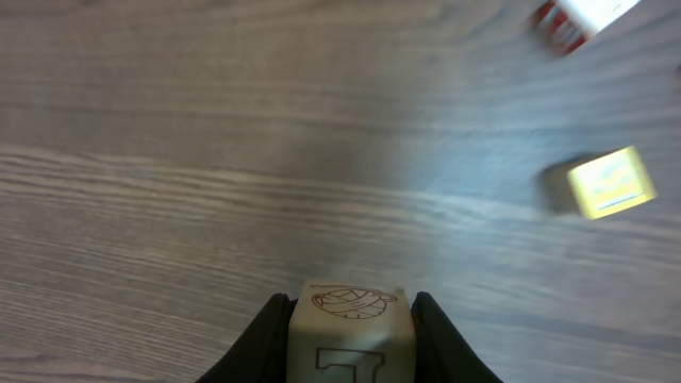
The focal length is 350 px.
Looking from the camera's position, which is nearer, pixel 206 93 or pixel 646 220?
pixel 646 220

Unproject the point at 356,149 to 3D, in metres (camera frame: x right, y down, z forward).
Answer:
(0.010, -0.028, 0.229)

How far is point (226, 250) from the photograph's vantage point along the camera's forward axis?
0.246 m

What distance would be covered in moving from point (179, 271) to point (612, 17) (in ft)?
1.011

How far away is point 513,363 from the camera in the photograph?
0.217 meters

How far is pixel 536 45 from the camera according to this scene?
21.0 centimetres

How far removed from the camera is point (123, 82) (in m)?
0.257

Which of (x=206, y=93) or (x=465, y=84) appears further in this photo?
(x=206, y=93)

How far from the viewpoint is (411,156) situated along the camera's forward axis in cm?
22.3

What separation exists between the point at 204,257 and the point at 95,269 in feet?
0.310

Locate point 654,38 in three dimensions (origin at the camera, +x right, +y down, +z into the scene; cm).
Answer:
(18.2, -8.9, 19.9)

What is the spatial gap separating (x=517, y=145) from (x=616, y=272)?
96mm

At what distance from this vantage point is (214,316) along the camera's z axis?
250 millimetres

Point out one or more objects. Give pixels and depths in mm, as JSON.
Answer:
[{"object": "whitish cube", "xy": [349, 343], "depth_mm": 77}]

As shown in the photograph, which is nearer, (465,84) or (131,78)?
(465,84)

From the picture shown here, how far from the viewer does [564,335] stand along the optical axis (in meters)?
0.211

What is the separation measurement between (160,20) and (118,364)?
0.861 ft

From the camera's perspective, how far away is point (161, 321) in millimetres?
257
